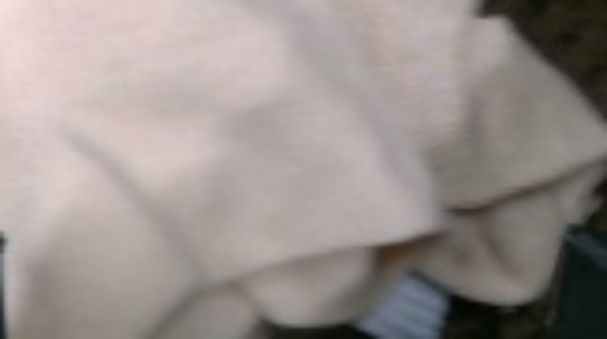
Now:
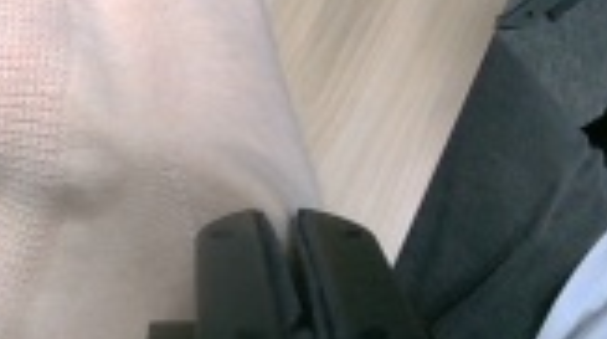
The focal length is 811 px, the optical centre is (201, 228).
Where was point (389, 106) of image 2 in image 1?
out of view
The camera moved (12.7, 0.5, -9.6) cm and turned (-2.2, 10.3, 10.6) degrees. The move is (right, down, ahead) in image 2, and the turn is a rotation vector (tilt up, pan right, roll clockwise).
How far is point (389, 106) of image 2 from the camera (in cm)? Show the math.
In image 1: out of view, so can't triangulate
Estimated depth ≈ 38.0 cm
